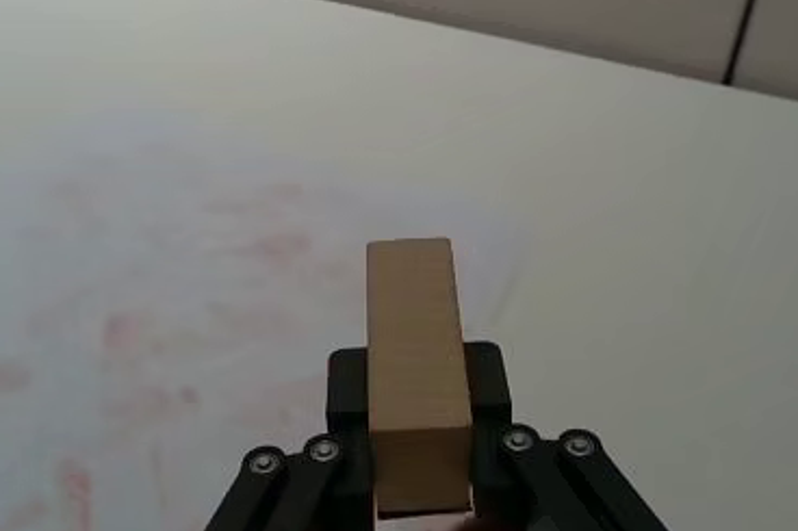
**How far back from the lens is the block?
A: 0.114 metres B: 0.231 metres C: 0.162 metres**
C: 0.162 metres

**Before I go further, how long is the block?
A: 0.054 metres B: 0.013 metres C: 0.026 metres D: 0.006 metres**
A: 0.054 metres

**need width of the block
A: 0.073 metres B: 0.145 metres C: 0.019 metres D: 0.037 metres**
C: 0.019 metres

